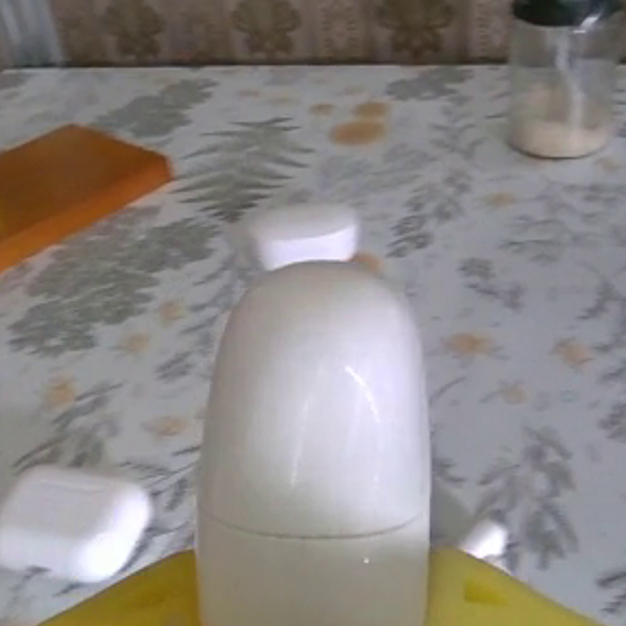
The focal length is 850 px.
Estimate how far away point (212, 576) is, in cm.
6.9
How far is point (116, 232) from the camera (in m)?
0.53
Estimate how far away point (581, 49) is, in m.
0.49
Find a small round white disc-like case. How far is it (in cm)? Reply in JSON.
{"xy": [70, 524], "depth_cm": 30.6}
